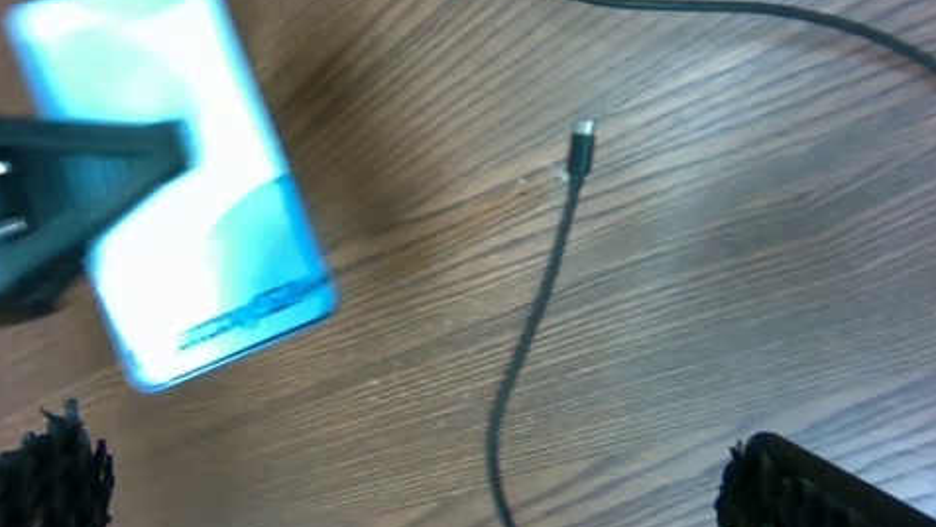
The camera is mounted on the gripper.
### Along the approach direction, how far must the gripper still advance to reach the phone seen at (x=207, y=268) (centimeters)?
13.5 cm or so.

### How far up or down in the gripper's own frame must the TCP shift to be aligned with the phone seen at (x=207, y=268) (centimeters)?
It's 3.9 cm down.

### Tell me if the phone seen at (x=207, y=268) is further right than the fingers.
Nope.

